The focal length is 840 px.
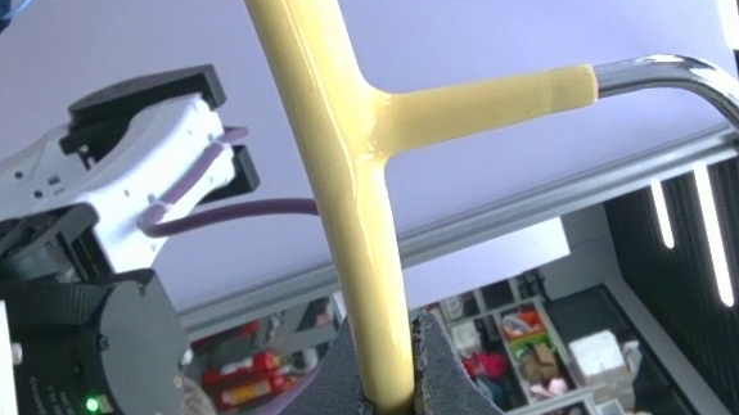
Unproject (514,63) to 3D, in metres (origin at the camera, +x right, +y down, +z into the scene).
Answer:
(0.152, -0.151, 0.871)

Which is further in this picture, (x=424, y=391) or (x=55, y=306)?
(x=55, y=306)

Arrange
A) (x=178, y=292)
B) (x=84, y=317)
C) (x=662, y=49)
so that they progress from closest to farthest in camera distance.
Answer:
(x=84, y=317) < (x=662, y=49) < (x=178, y=292)

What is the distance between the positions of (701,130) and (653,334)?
4534 mm

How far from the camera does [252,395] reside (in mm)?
4209

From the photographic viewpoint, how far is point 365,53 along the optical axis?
33.90 inches

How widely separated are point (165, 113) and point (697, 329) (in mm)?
4832

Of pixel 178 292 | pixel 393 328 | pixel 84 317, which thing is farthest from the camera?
pixel 178 292

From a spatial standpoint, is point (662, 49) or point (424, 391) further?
point (662, 49)

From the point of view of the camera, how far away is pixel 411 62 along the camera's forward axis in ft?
2.841

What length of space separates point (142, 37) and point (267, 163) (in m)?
0.180

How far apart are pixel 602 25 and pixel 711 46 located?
0.124 metres

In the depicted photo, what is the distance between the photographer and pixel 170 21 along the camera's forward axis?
845mm

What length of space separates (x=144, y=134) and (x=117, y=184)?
8.5 cm

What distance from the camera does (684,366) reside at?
4.880 m

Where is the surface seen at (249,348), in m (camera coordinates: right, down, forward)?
(-0.598, 0.711, 4.214)

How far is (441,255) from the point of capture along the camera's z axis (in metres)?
0.928

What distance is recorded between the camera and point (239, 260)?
0.932m

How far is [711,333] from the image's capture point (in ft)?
15.622

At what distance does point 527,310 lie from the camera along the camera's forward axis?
17.424ft

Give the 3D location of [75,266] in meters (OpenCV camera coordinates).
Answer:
(-0.138, 0.028, 0.395)

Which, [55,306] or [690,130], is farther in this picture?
[690,130]

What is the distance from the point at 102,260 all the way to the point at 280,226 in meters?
0.506
